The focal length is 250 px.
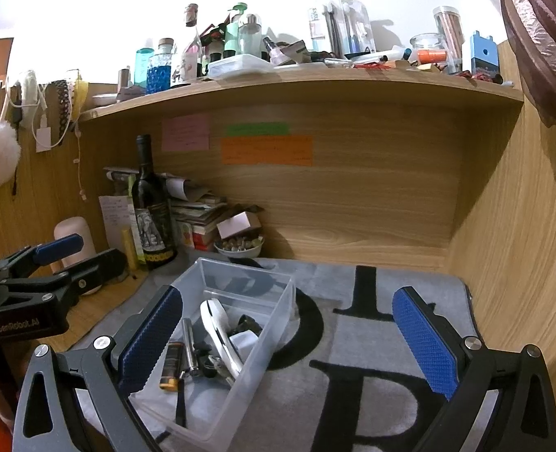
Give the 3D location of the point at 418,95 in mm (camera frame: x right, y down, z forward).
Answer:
(203, -189, 291)

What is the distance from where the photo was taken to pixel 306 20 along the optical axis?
393mm

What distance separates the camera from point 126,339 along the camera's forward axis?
0.223 ft

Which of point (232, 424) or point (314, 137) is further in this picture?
point (314, 137)

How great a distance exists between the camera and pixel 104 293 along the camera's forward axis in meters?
0.419

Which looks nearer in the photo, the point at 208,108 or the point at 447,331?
the point at 447,331

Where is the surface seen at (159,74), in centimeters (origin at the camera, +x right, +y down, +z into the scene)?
(-20.1, -25.1, 33.4)

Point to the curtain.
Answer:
(554, 30)

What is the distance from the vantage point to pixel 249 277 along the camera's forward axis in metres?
0.373

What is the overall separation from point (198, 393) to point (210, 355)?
0.053 meters

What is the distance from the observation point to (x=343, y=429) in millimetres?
193

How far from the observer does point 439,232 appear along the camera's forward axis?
18.11 inches

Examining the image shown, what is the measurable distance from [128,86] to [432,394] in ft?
2.253

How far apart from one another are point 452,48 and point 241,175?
0.495 metres

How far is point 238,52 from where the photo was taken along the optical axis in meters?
0.354

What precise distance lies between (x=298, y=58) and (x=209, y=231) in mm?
376

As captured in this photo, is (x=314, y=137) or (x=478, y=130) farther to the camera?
(x=314, y=137)

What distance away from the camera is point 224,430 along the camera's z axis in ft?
0.560
